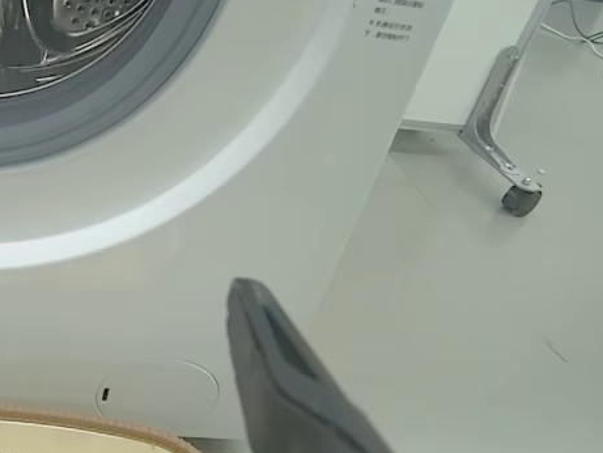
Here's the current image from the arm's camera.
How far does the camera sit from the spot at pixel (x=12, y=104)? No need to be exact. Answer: Approx. 40 cm
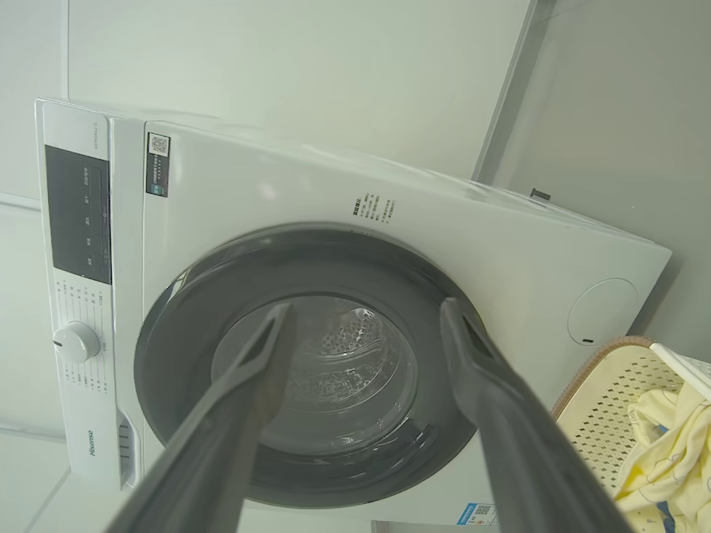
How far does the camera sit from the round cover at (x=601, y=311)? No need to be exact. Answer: Approx. 51 cm
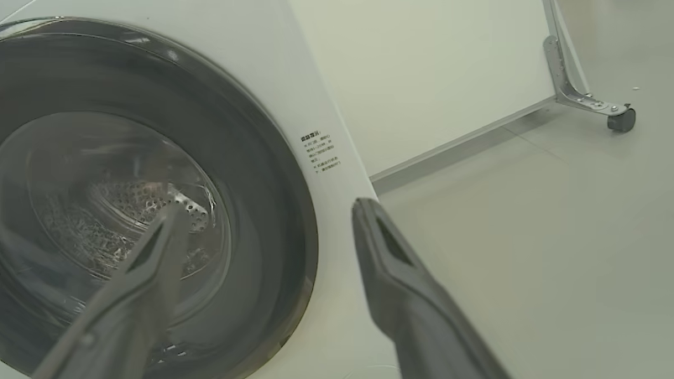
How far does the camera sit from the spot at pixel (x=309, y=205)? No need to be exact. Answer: Approx. 42 cm
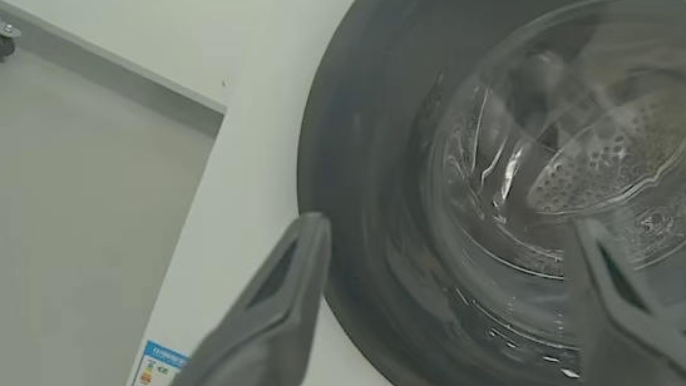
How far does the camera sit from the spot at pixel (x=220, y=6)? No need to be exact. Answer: Approx. 111 cm
